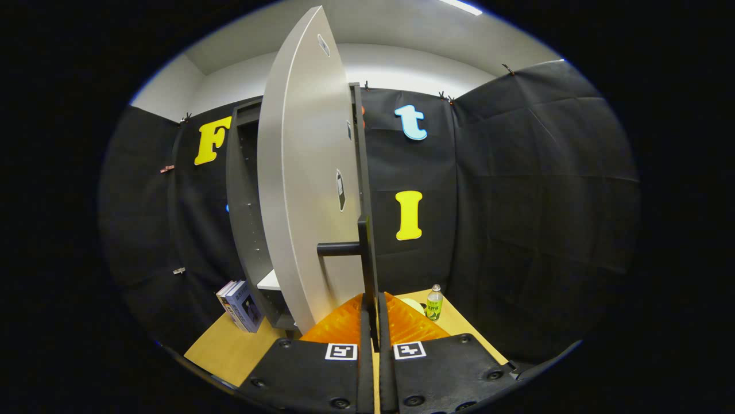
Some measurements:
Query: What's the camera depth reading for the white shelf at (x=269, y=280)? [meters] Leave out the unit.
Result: 0.487
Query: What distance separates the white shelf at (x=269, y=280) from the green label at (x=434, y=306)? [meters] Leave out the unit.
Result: 0.549
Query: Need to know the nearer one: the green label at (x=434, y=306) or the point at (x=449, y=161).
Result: green label at (x=434, y=306)
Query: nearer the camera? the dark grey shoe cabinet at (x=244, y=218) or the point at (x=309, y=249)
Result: point at (x=309, y=249)
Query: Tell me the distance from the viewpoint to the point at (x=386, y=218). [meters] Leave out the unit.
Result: 0.943
